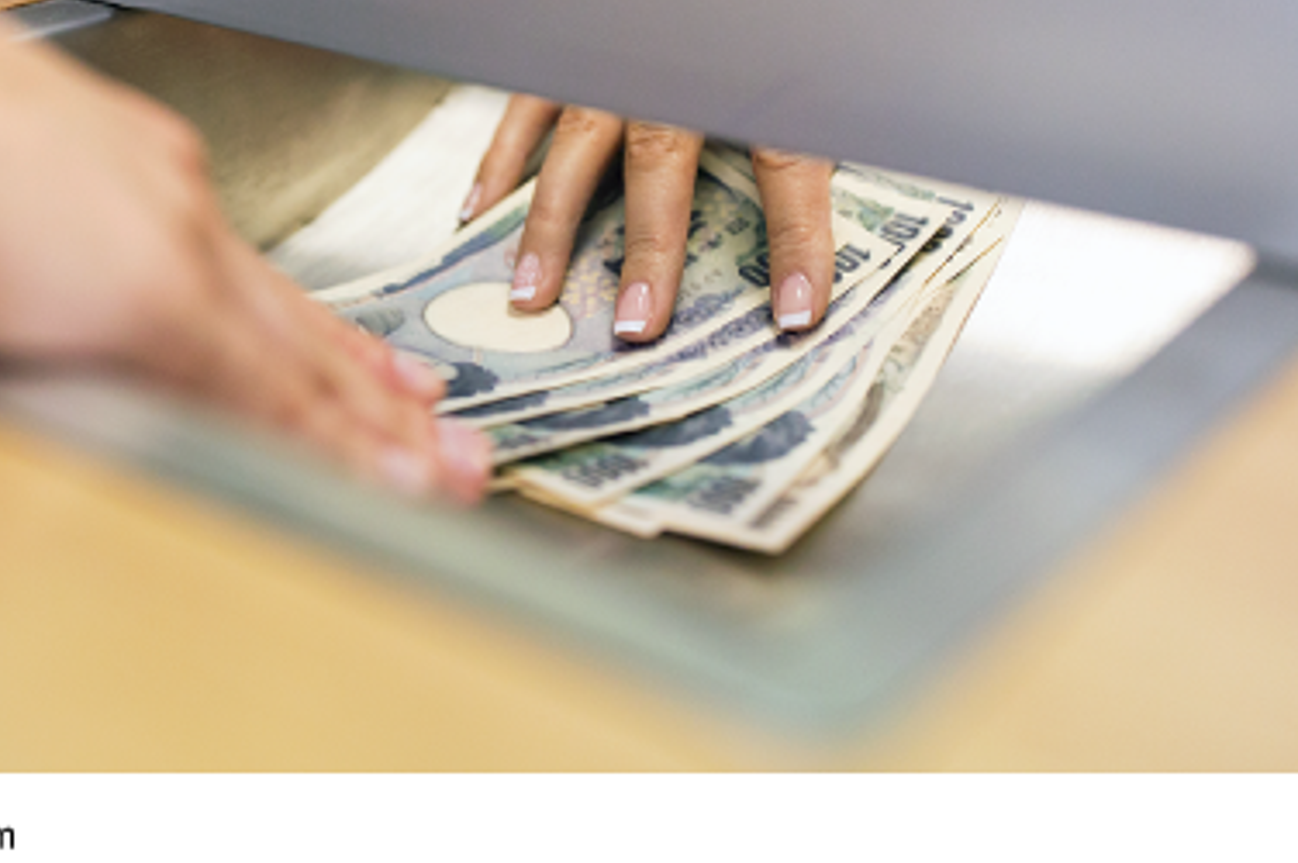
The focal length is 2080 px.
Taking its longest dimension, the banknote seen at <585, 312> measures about 0.146 meters.
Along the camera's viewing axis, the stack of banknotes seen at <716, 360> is 0.487 meters out.
